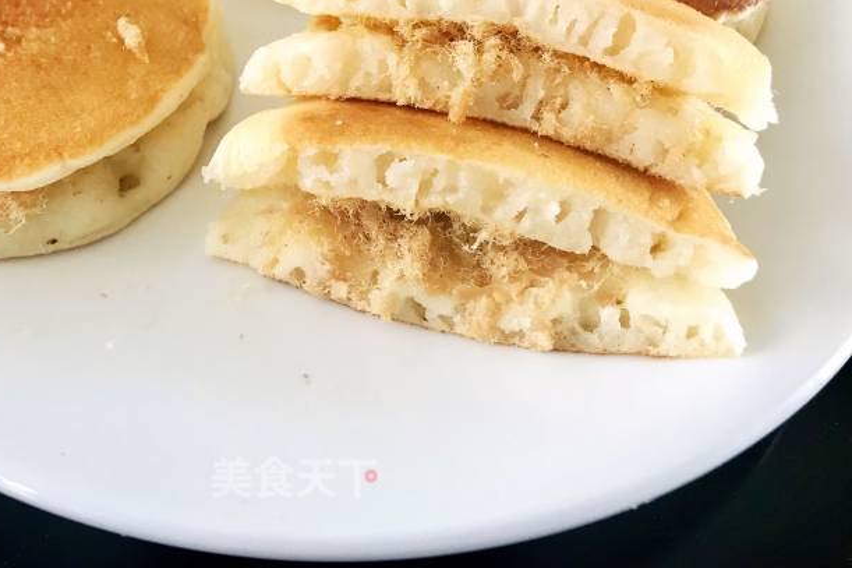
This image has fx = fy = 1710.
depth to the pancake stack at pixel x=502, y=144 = 29.7 cm
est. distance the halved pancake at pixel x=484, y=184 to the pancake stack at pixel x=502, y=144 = 0.8 cm
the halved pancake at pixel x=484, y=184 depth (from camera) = 29.5 cm
